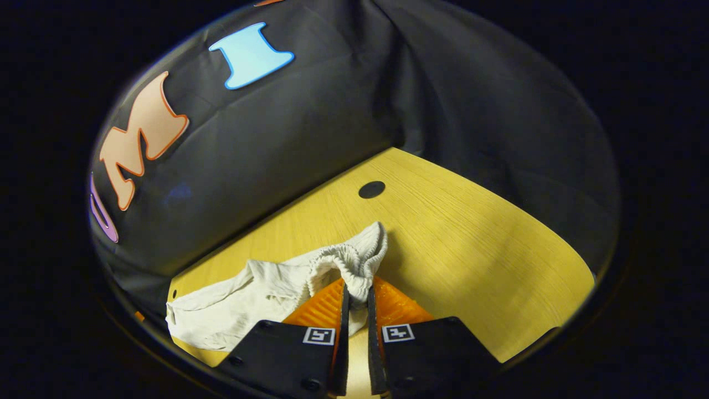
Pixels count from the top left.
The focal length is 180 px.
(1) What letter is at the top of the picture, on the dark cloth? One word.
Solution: I
(2) Tell me the distance between the tabletop at pixel (471, 249) and the point at pixel (243, 304). Tell me briefly.
Solution: About 34.4cm, straight-line.
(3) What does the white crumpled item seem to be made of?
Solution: Soft fabric
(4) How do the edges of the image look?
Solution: Dark, with a black fisheye border
(5) How far would I have to move to get from point (217, 158) to point (328, 321) in a straight line? Tell me briefly.
Solution: 40.3cm
